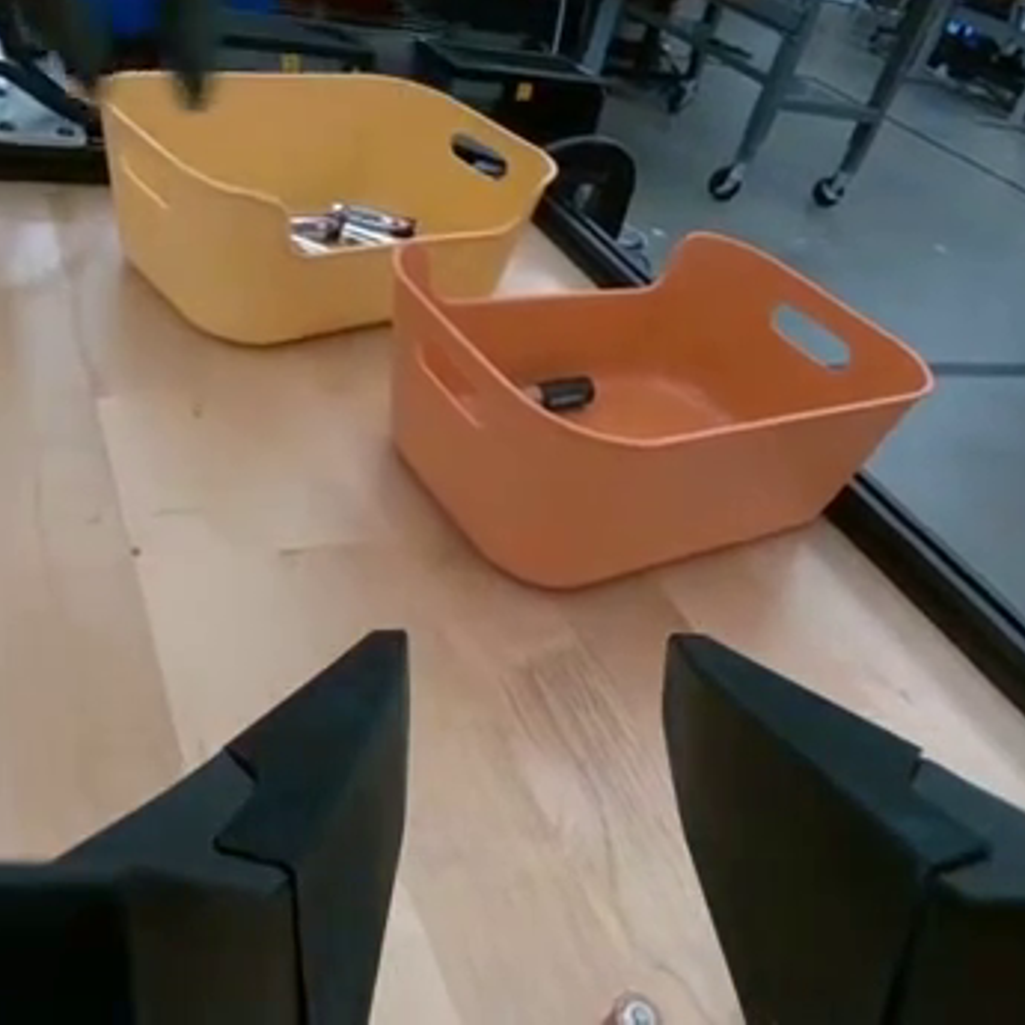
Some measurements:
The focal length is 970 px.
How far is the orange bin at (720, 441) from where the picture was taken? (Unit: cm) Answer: About 31.9 centimetres.
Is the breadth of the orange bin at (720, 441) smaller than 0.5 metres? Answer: Yes.
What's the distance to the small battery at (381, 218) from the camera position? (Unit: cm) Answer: About 56.7 centimetres.
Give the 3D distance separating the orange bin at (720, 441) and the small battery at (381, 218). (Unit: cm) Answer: About 31.5 centimetres.
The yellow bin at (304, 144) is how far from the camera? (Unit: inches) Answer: About 21.3 inches.
